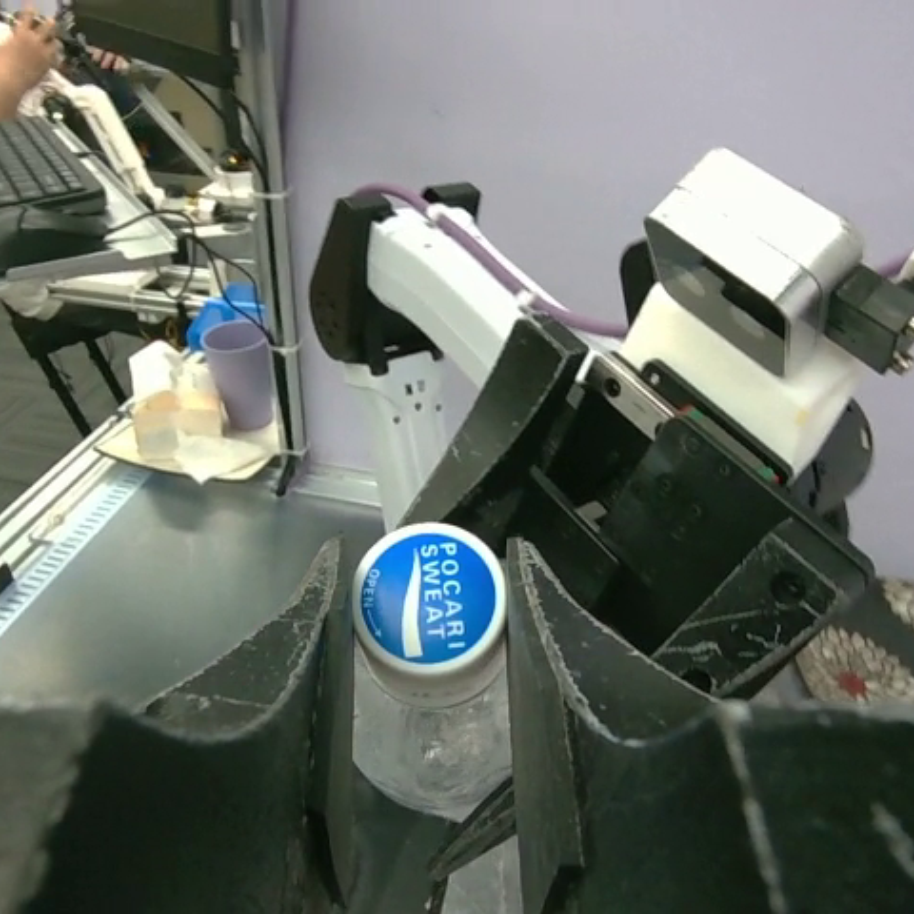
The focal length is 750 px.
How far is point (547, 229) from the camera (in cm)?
72.8
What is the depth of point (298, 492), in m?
0.92
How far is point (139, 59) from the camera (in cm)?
65.2
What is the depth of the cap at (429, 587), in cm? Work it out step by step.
True span ≈ 3.3 cm
Endpoints: (429, 524), (429, 705)
Span in pixels = 705 - 524 = 181 px
Depth = focal length · true span / span in pixels = 750 · 3.3 / 181 = 13.7 cm
